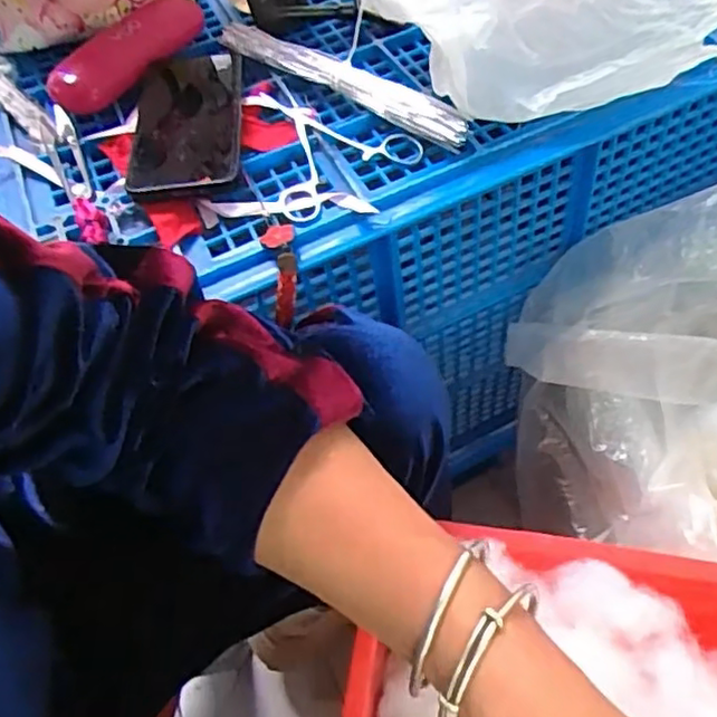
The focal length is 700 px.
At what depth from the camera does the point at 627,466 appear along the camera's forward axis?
0.537 m

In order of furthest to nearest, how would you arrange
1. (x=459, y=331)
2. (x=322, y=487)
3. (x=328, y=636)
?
(x=328, y=636)
(x=459, y=331)
(x=322, y=487)

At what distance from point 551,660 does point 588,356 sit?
1.003ft

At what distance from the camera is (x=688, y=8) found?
0.447 metres

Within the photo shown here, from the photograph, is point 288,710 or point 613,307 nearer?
point 613,307

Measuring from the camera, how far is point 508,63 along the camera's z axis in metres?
0.484

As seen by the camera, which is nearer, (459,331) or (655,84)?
(655,84)

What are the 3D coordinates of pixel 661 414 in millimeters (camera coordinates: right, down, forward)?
(240, 42, 549)

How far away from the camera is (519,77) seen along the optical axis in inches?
19.04

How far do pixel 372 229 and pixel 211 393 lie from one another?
0.627 feet

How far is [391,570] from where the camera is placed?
287 millimetres

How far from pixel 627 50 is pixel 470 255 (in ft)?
0.615

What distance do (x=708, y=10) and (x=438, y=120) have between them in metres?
0.201

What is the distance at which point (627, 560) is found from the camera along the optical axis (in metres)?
0.439

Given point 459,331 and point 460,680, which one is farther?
point 459,331

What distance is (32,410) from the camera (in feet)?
0.990

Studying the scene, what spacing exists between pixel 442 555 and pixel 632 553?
20.7 centimetres

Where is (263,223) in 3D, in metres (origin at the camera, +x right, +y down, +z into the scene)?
(-0.065, -0.095, 0.475)

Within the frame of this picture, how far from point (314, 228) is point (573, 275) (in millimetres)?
228

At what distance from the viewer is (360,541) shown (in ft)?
0.962

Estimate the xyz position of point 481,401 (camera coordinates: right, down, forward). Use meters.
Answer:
(0.140, 0.045, 0.784)

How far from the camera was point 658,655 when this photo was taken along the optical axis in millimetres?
393

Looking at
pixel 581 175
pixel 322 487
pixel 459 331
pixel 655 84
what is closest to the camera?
pixel 322 487
